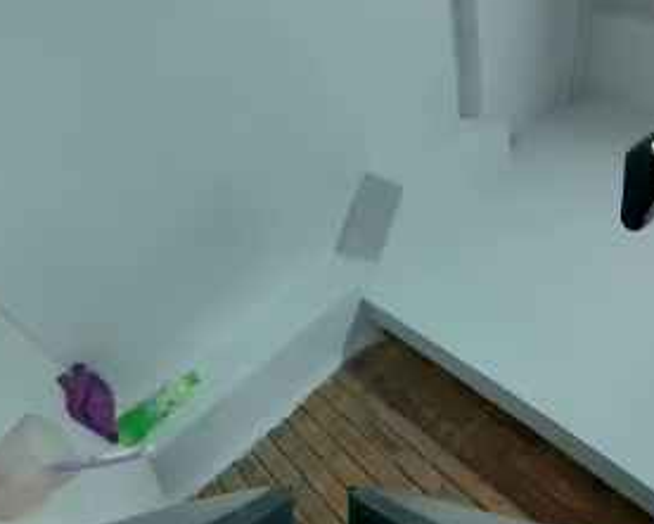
Prompt: From the camera's point of view, how much farther is pixel column 572, row 224 than the green bottle seen at column 157, row 404 (mm)?
Response: 322mm

Prompt: From the camera's point of view, how much farther is pixel column 491, row 110 than pixel column 529, row 233 (mm)?
Response: 196mm

Prompt: From the camera's point of view, how much farther is pixel column 335, row 252 than the purple cloth seen at column 88, row 399 (mm)?
Response: 454mm

Prompt: From the camera's point of view, how much farther is pixel column 531, row 98 than pixel column 212, row 10 (mm)?
Response: 745mm

